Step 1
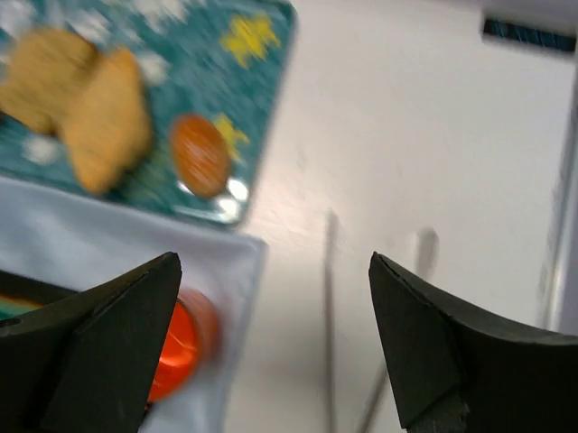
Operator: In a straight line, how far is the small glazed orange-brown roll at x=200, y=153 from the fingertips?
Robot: It's 22.1 centimeters.
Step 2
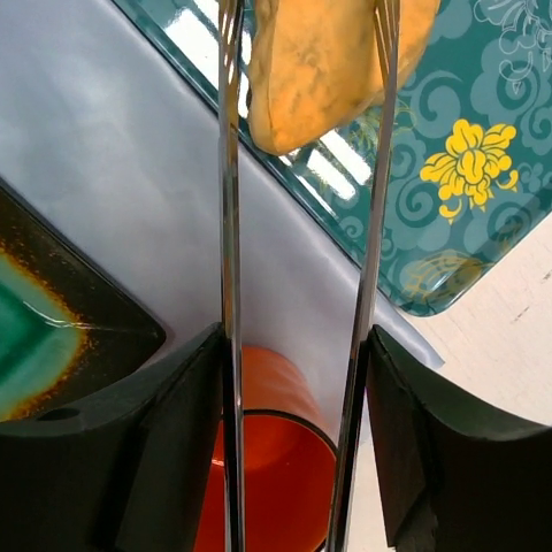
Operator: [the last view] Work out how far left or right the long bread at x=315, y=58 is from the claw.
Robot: Just about 0.6 centimeters right.
